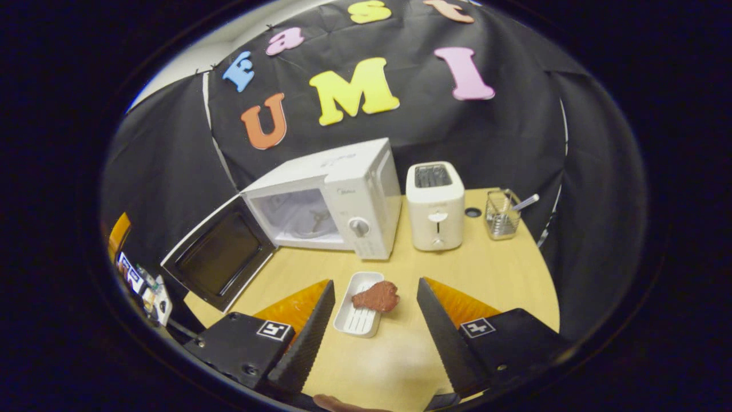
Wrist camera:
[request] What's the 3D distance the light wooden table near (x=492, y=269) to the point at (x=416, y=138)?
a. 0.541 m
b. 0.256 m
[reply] a
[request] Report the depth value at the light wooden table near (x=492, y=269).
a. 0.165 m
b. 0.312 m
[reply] b
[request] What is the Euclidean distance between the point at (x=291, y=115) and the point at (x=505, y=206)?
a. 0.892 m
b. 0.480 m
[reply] a
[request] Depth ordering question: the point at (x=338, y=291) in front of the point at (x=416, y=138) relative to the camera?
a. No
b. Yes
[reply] b
